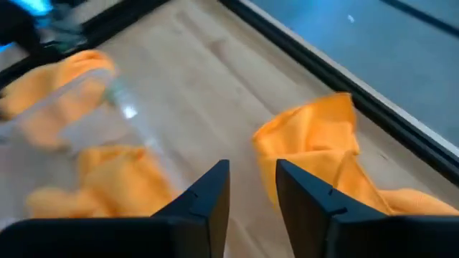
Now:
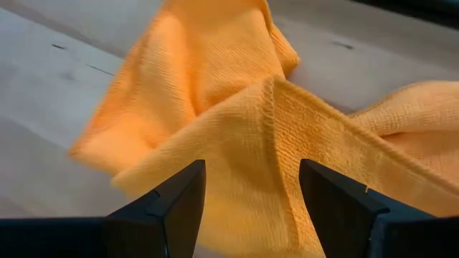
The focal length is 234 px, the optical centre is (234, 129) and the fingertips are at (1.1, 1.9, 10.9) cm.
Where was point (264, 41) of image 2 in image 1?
[348, 136]
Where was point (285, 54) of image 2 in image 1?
[354, 147]
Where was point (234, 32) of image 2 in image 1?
[336, 127]
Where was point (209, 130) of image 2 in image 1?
[314, 158]
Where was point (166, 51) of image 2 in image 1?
[302, 120]
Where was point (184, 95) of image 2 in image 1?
[303, 141]
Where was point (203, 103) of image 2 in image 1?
[310, 147]
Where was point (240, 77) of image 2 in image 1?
[332, 145]
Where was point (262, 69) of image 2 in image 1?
[343, 146]
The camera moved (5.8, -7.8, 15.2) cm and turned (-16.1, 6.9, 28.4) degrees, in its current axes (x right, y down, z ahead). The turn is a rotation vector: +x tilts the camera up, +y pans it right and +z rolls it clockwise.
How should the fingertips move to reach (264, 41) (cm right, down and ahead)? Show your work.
In image 1: (348, 136)
Lens distortion: small
With the camera's turn undone = (348, 136) rotated by (16.1, -6.9, -28.4) degrees = (295, 23)
Disparity in x = 295 − 264 = 31 px
Pixels from centre = 295 − 234 = 61 px
Depth = (focal length × move right − pixels from centre × move ahead) ÷ disparity = (234 × 5.8 − 61 × 15.2) ÷ 31 = (1357.2 − 927.2) ÷ 31 = 430 ÷ 31 = 13.9 cm
Right of the camera = (x − centre x) × depth ÷ focal length = (264 − 234) × 13.9 ÷ 234 = 1.8 cm
Down from the camera = (y − centre y) × depth ÷ focal length = (41 − 129) × 13.9 ÷ 234 = -5.2 cm
Offset = (right, down, depth) − fingertips = (1.8, -5.2, 13.9) − (1.1, 1.9, 10.9) = (0.7, -7.1, 3.0) cm
Between the fingers? no
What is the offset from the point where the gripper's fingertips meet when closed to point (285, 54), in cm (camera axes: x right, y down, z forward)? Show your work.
In image 1: (354, 147)
Lens distortion: small
With the camera's turn undone = (354, 147) rotated by (16.1, -6.9, -28.4) degrees = (304, 31)
Disparity in y = 31 − 54 = -23 px
Pixels from centre = 31 − 129 = -98 px
Depth = (focal length × move down − pixels from centre × move ahead) ÷ disparity = (234 × (-7.8) − (-98) × 15.2) ÷ (-23) = (-1825.2 − (-1489.6)) ÷ (-23) = -335.6 ÷ (-23) = 14.6 cm
Right of the camera = (x − centre x) × depth ÷ focal length = (285 − 234) × 14.6 ÷ 234 = 3.2 cm
Down from the camera = (y − centre y) × depth ÷ focal length = (54 − 129) × 14.6 ÷ 234 = -4.7 cm
Offset = (right, down, depth) − fingertips = (3.2, -4.7, 14.6) − (1.1, 1.9, 10.9) = (2.1, -6.6, 3.7) cm
Between the fingers? no
